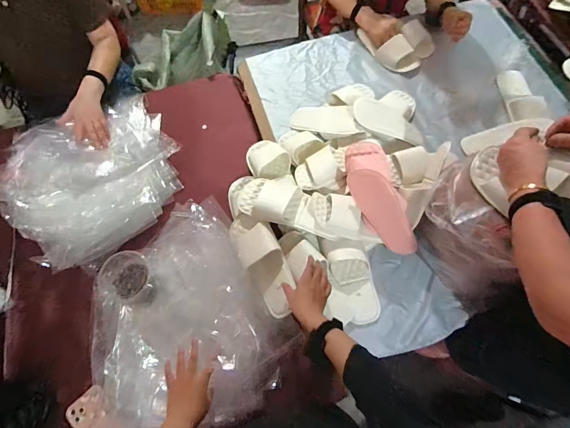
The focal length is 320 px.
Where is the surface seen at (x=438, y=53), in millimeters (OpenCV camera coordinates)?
(476, -498, 1023)

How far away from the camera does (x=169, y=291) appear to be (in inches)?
29.06

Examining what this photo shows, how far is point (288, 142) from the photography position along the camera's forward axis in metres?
0.894

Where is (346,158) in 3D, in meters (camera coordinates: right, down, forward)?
(0.150, -0.137, 0.802)

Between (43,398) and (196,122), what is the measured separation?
30.04 inches

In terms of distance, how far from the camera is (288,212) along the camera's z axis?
761mm

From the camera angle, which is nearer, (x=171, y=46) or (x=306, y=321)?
(x=306, y=321)

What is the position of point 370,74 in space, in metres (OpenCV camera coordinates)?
(0.257, -0.423, 0.987)

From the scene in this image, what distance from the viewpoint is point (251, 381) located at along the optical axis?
64.5 centimetres

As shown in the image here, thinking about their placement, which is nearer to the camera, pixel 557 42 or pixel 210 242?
pixel 210 242

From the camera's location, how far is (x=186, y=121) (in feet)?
3.056

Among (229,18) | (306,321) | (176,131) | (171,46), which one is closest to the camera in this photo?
(306,321)

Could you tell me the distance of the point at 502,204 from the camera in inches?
23.58

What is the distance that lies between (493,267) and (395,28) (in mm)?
750

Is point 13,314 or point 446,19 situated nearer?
point 13,314

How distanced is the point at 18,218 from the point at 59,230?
0.120 m

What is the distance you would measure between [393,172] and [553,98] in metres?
0.553

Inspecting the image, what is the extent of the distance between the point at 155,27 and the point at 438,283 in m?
2.061

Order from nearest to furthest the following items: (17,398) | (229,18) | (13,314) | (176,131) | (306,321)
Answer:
(306,321)
(17,398)
(13,314)
(176,131)
(229,18)

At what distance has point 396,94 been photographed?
940 millimetres

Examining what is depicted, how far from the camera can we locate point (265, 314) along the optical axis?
0.732m

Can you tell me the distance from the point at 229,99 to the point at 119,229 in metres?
0.487

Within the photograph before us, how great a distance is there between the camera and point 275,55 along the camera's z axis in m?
1.031
